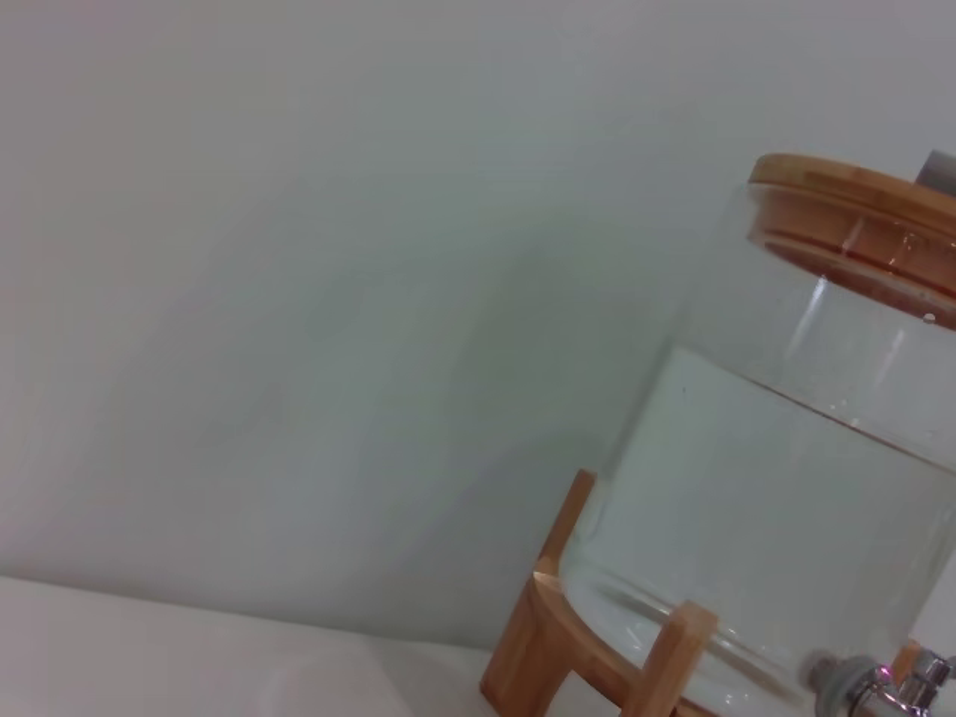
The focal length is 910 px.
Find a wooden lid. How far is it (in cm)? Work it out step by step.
Pixel: (859, 202)
Endpoints: (841, 285), (882, 173)
Size in pixels = sqrt((882 - 841)**2 + (285 - 173)**2) = 119 px
True size ~ 4.3 cm
Depth = focal length * true size / size in pixels = 910 * 4.3 / 119 = 32.9 cm
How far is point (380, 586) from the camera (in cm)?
52.6
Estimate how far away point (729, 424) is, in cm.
36.8
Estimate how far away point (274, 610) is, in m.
0.505
